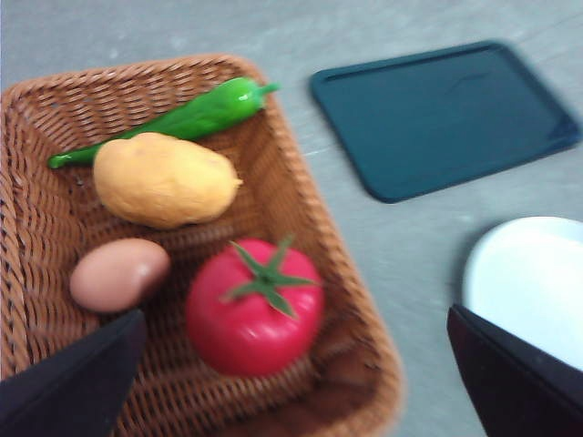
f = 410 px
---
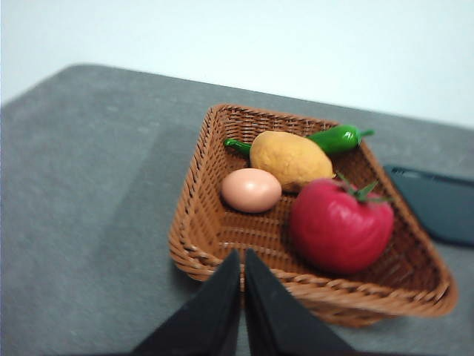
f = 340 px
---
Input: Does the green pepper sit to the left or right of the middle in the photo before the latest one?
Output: left
